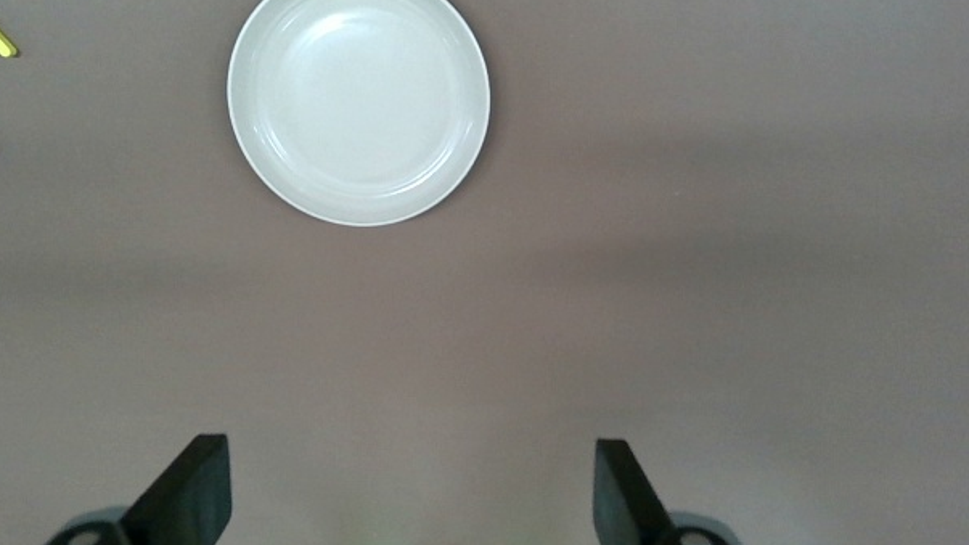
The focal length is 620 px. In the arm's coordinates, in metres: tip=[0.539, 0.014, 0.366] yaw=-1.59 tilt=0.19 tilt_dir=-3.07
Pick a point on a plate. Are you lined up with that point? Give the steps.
Plate: at (360, 87)
Going straight down, the gripper lands at: (432, 166)
Gap right in the picture: about -0.055 m
Gap up in the picture: about 0.063 m
Picture right, in the arm's axes = (cos(yaw), sin(yaw)) = (cos(-1.59), sin(-1.59)) = (-0.019, -1.000)
Picture up, in the arm's axes = (-sin(yaw), cos(yaw)) = (1.000, -0.019)
Move = gap right * picture right + gap up * picture up = -0.055 * (-0.019, -1.000) + 0.063 * (1.000, -0.019) = (0.064, 0.054) m
Target = tip + move = (0.539, 0.014) + (0.064, 0.054) = (0.603, 0.068) m
Length of the move = sqrt(0.064^2 + 0.054^2) = 0.084 m
Lined up (within 0.02 m)? 0.084 >= 0.02, so no
